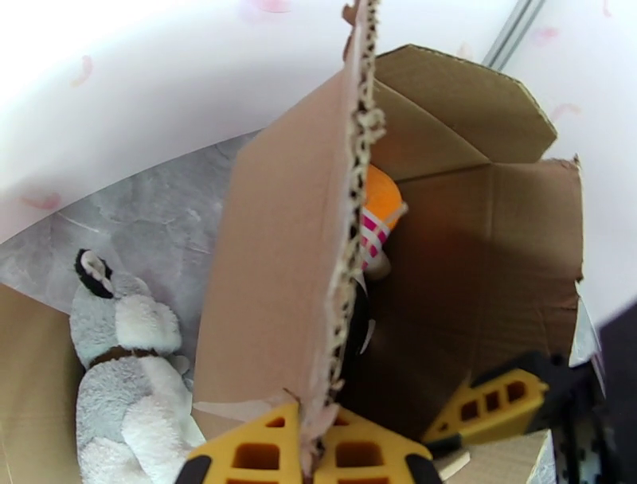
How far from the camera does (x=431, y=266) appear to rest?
24.7 centimetres

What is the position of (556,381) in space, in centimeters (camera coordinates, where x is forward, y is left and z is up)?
(10.5, -10.6, -5.7)

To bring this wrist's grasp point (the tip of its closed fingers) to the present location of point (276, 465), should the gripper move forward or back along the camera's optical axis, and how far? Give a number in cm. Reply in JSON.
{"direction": "back", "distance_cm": 1.8}

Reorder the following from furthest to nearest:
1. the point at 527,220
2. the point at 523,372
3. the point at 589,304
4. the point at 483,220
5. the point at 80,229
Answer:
the point at 589,304 > the point at 80,229 > the point at 483,220 > the point at 527,220 > the point at 523,372

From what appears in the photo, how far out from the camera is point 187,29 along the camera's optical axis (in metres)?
0.258

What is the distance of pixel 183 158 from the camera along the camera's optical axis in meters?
0.423

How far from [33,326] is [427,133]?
13.91 inches

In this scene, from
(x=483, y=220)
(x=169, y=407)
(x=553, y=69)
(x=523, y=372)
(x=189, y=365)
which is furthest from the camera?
(x=553, y=69)

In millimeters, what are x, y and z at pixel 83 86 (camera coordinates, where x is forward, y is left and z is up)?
(245, 232, 166)

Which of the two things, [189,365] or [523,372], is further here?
[189,365]

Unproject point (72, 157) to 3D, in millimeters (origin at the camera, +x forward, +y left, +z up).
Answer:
(312, 289, 111)

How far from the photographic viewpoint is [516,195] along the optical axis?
0.191m

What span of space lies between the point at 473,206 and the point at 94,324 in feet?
1.052

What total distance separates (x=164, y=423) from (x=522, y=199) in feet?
0.991

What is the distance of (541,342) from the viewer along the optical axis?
0.519ft

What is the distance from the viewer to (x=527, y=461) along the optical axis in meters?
0.134

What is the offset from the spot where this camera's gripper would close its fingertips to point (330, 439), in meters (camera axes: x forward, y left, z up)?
(-0.022, -0.002, 0.005)

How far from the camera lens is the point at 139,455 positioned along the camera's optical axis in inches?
7.48

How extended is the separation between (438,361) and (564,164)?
0.538 feet

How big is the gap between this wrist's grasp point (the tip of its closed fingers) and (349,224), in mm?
59

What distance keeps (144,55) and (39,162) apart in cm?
18.3

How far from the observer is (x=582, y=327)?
422 millimetres

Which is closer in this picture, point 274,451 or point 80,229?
point 274,451

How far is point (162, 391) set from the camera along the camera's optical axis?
9.44 inches

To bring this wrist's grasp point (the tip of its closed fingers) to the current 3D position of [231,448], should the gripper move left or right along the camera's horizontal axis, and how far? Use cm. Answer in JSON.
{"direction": "left", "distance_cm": 2.0}

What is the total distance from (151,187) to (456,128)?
0.369 m
